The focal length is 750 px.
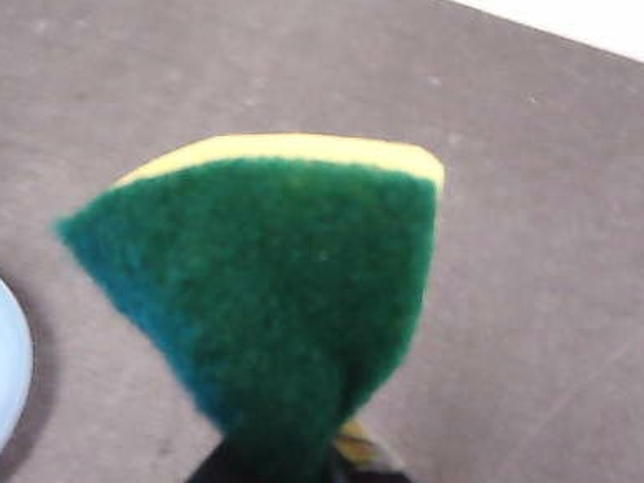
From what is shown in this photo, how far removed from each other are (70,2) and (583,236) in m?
0.448

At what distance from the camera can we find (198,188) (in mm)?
102

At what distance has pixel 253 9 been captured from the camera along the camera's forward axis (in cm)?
66.5

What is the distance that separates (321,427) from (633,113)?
649 mm

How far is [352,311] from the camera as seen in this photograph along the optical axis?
10.4cm

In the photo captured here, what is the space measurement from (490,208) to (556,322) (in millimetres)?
103

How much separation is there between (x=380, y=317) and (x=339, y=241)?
1.2 cm

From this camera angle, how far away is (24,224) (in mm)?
474

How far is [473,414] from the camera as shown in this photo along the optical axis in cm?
45.4

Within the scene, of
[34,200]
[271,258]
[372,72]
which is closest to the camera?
[271,258]

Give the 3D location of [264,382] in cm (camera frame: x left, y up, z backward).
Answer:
(0.8, -1.9, -10.2)

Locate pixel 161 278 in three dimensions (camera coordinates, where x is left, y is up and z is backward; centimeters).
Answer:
(2.2, -0.5, -10.1)

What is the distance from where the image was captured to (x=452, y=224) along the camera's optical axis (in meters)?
0.549

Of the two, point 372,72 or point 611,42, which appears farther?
point 611,42

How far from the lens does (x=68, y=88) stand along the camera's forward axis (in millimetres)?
557

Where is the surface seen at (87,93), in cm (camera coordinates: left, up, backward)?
(17.5, 11.0, -55.7)

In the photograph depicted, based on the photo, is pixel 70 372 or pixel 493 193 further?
pixel 493 193

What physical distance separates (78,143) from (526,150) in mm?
349

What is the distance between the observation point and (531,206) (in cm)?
57.6

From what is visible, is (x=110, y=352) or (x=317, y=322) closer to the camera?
(x=317, y=322)

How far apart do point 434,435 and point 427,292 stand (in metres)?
0.103

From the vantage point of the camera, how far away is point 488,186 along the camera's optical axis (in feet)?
1.904

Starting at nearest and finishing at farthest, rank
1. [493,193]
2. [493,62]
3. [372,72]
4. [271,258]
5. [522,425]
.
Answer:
[271,258]
[522,425]
[493,193]
[372,72]
[493,62]
